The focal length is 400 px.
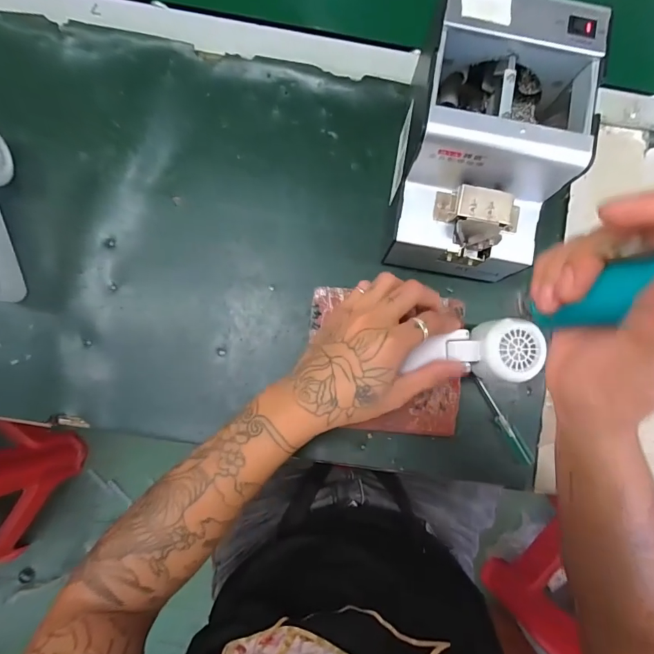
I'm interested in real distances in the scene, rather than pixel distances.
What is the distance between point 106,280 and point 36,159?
0.469 feet

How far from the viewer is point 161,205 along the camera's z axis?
43.1 centimetres

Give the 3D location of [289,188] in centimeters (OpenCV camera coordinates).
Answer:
(-3.8, -14.4, 43.2)

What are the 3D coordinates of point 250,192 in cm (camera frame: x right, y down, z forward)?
(-7.8, -13.8, 43.0)

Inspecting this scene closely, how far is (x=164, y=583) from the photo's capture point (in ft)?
1.040

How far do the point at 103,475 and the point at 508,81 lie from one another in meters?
1.273

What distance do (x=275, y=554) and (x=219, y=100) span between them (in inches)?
19.22

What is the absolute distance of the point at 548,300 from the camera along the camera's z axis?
0.695ft

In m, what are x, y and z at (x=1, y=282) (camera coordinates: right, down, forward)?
(-0.305, -0.040, 0.396)

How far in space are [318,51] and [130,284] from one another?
0.317m

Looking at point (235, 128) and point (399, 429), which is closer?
point (399, 429)

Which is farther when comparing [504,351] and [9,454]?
[9,454]

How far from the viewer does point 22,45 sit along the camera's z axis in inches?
16.97

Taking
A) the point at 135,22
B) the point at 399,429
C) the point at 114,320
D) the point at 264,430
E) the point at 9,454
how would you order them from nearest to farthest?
the point at 264,430 → the point at 399,429 → the point at 114,320 → the point at 135,22 → the point at 9,454

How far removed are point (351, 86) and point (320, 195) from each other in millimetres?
120

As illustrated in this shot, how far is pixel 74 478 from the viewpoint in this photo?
1081 mm

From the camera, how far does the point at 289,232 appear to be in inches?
16.87

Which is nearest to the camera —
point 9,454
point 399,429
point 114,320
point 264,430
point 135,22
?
point 264,430

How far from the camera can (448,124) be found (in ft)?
0.953

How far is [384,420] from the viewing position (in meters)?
0.370

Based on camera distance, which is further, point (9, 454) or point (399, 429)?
point (9, 454)

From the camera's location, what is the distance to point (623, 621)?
0.271m

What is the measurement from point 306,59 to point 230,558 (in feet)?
1.945
